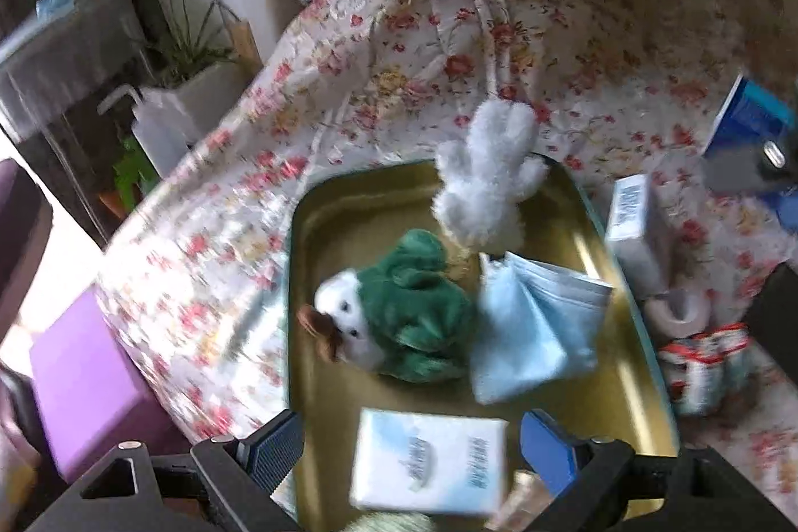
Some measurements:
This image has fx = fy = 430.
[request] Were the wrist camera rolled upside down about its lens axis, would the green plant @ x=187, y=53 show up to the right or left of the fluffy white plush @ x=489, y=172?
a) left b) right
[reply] b)
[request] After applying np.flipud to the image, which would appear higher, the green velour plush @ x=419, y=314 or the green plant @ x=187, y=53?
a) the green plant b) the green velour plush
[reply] b)
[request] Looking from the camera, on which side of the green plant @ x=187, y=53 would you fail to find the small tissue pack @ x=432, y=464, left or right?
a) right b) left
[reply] b)
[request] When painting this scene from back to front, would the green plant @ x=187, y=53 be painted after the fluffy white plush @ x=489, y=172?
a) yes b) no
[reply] b)
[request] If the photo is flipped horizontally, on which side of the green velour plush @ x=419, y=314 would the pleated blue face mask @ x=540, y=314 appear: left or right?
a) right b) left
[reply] b)
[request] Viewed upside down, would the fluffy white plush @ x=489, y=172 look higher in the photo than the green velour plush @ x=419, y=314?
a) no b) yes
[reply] a)
